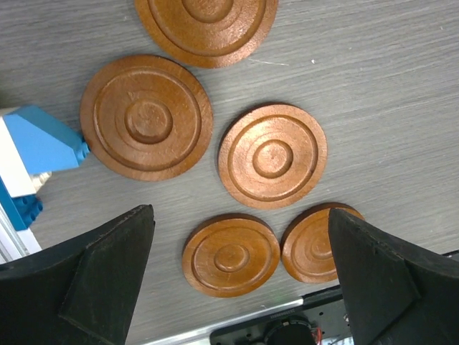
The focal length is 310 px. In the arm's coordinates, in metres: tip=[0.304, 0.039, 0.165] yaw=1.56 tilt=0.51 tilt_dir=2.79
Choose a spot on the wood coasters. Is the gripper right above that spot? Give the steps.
Wood coasters: at (272, 156)
Spot straight below the gripper: (212, 134)
Offset right in the image ≈ 0.058 m
Offset up in the image ≈ -0.027 m
Image right, in the arm's axes = (cos(yaw), sin(yaw)) = (cos(1.56), sin(1.56)) = (0.011, 1.000)
Image up, in the arm's axes = (-sin(yaw), cos(yaw)) = (-1.000, 0.011)
Move = offset right × image right + offset up × image up = 0.058 × (0.011, 1.000) + (-0.027) × (-1.000, 0.011) = (0.028, 0.058) m
Goal = tip + move = (0.304, 0.039) + (0.028, 0.058) = (0.332, 0.097) m
Length of the move = √(0.028² + 0.058²) = 0.064 m
Lined up (within 0.02 m)? 0.064 ≥ 0.02, so no
